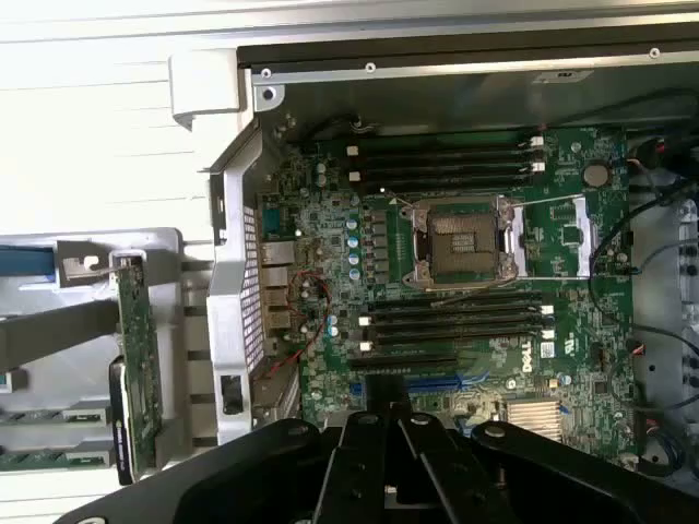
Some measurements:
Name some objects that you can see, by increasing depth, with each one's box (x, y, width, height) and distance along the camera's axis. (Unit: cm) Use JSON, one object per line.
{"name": "black cable", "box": [548, 88, 151, 40], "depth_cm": 27.8}
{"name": "black cable", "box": [298, 114, 77, 28], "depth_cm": 31.3}
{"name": "green circuit board card", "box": [115, 255, 47, 224], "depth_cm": 32.1}
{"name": "black RAM slot", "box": [355, 153, 181, 17], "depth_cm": 35.5}
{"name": "black RAM slot", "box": [362, 143, 179, 20], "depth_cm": 35.5}
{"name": "black RAM slot", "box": [360, 175, 173, 19], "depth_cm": 35.5}
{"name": "black RAM slot", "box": [363, 165, 168, 17], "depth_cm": 35.6}
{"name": "silver heatsink", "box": [507, 398, 55, 44], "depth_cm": 36.0}
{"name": "black cable", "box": [638, 426, 49, 51], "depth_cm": 36.0}
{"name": "black RAM slot", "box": [347, 354, 111, 16], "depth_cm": 36.0}
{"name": "green computer motherboard", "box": [258, 128, 377, 332], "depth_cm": 36.1}
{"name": "black RAM slot", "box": [370, 302, 168, 22], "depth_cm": 36.1}
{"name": "black RAM slot", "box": [369, 291, 174, 20], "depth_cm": 36.2}
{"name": "black cable", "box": [651, 424, 48, 56], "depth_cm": 36.2}
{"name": "black RAM slot", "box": [371, 325, 170, 22], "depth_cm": 36.2}
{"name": "black RAM slot", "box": [368, 313, 173, 23], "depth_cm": 36.2}

